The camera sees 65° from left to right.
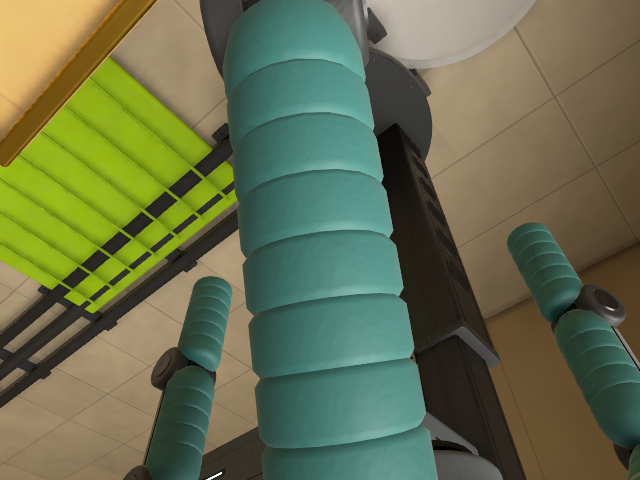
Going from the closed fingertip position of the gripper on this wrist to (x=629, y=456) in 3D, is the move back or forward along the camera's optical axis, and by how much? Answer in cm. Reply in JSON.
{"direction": "back", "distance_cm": 4.7}

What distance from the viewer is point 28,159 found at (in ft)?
4.726

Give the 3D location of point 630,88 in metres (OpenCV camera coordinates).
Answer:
(0.861, -0.420, 1.385)

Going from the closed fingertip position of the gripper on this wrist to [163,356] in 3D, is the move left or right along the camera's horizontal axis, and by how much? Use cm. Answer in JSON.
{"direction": "left", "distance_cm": 6.5}

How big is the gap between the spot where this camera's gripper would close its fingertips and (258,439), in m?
0.402

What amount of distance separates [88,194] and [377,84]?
955mm

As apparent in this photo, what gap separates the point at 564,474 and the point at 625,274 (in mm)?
697

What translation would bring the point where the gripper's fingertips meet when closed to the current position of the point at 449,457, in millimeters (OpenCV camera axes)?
(75, 162, 156)

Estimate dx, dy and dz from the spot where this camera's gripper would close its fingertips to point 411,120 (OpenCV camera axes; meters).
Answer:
(0.201, -0.258, 0.981)

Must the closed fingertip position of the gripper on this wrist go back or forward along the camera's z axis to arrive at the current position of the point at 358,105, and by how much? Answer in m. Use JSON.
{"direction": "back", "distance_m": 0.124}

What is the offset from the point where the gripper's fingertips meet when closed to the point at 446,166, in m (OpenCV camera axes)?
(0.376, -0.206, 1.352)

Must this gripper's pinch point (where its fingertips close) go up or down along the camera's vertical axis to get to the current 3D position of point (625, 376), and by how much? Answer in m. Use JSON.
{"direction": "down", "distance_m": 0.054}

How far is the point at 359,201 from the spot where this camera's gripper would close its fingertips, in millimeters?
129

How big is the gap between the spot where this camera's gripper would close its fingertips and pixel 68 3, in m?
0.336

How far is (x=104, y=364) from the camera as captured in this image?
2.087m

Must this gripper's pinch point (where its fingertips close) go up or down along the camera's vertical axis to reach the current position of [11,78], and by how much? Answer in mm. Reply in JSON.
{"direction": "up", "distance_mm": 118}

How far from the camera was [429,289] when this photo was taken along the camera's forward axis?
76.2 cm

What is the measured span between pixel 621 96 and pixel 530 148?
267 mm

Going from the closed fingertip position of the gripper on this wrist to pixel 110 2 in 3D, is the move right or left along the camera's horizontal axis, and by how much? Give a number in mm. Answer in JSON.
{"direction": "left", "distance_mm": 172}

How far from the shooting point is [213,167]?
1.462 metres
